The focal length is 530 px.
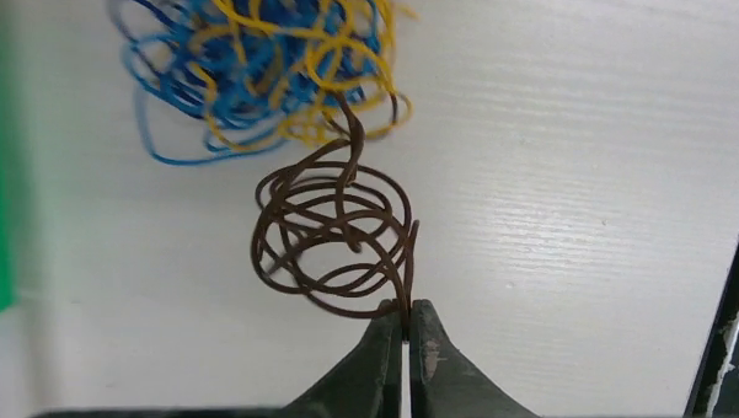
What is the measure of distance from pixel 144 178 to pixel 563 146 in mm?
169

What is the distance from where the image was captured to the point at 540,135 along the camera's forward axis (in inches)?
8.14

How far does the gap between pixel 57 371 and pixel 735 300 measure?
1.007ft

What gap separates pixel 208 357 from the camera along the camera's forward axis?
0.24 metres

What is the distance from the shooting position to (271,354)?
240 mm

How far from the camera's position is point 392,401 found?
7.7 cm

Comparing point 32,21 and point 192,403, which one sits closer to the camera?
point 32,21

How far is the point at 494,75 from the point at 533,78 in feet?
0.05

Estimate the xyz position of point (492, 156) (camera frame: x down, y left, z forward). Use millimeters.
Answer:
(-21, -49, 210)

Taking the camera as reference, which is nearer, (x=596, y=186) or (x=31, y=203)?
(x=596, y=186)

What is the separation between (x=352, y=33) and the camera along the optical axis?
199 mm

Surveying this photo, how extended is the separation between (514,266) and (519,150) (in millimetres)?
49

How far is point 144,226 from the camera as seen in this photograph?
229 millimetres

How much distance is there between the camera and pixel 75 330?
0.803 ft

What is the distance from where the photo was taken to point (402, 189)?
21.6cm

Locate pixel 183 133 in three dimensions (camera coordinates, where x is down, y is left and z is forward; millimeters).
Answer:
(-30, 73, 218)

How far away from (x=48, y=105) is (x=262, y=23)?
0.316 feet

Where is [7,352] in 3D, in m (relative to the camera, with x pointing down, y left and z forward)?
(0.056, 0.141, 0.216)

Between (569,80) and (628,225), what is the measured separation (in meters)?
0.07

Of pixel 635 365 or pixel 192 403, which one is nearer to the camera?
pixel 635 365

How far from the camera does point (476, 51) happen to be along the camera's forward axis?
7.91 inches
